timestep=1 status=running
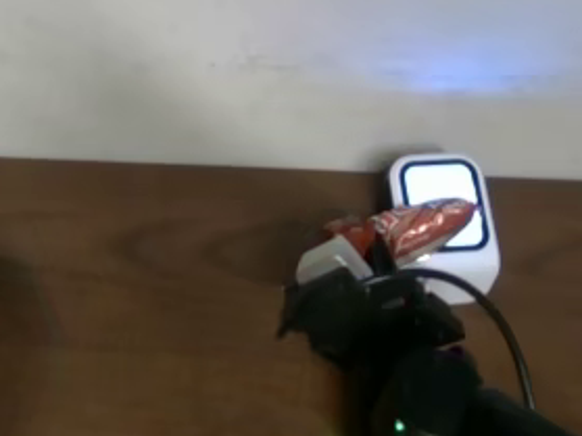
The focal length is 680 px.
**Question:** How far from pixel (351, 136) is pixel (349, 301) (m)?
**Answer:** 0.243

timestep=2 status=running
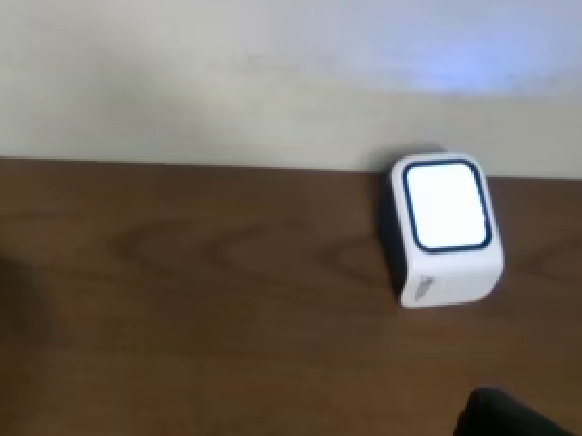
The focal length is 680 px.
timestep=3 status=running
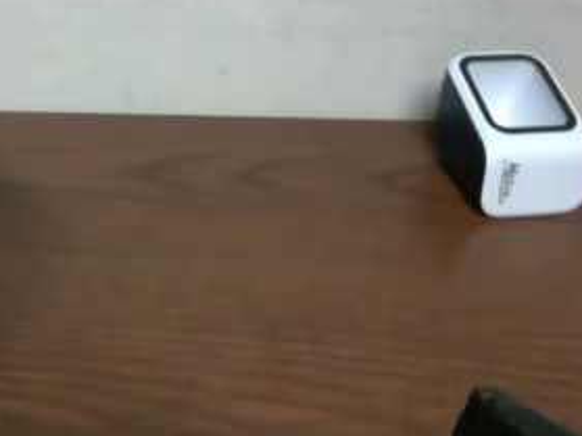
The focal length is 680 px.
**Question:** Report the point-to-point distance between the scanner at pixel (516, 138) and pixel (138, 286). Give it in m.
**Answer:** 0.301

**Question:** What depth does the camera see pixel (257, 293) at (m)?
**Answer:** 0.460

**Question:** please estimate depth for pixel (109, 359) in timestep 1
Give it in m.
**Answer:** 0.592

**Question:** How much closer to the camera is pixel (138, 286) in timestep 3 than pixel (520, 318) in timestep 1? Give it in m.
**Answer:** 0.235

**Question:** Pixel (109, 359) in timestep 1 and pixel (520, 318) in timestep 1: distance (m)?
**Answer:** 0.384

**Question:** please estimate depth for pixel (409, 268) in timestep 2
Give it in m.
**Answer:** 0.627

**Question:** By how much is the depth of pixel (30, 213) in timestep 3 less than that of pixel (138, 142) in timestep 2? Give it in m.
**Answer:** 0.191

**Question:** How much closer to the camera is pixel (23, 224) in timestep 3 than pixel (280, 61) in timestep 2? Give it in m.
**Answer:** 0.117

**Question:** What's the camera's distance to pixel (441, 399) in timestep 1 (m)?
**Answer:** 0.431

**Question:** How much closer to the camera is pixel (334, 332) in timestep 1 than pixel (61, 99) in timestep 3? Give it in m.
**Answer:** 0.095

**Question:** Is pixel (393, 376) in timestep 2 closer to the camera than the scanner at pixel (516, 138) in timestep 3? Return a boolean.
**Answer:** false

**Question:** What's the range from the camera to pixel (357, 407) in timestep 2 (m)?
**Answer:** 0.608

